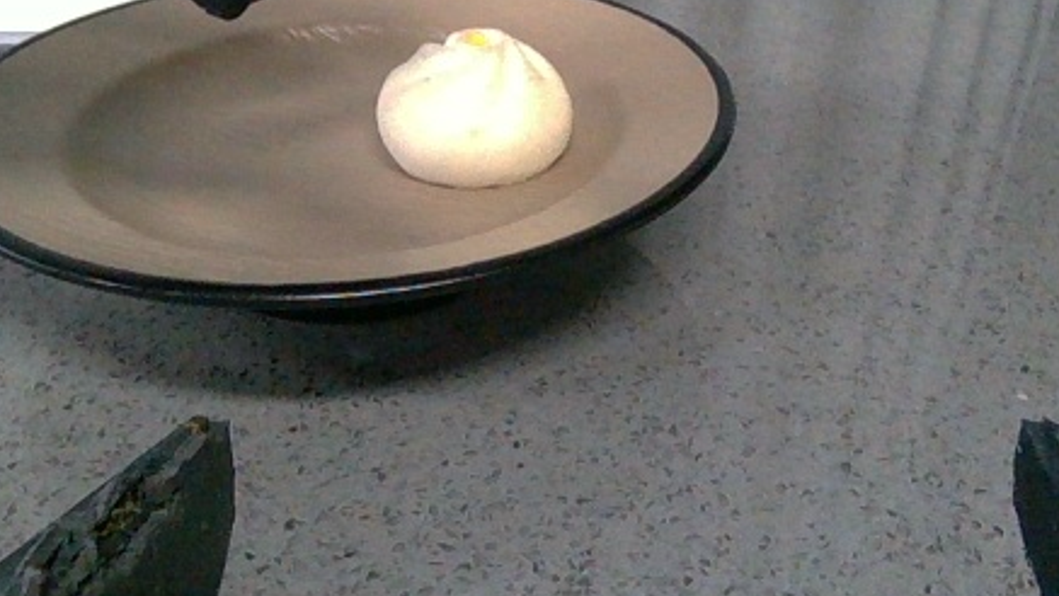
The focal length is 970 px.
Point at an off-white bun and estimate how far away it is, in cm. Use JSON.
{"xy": [471, 110], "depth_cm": 26.7}
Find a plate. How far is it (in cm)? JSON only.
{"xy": [161, 149], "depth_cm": 29.4}
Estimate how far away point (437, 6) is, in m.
0.365
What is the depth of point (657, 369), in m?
0.246
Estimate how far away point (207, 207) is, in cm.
27.4
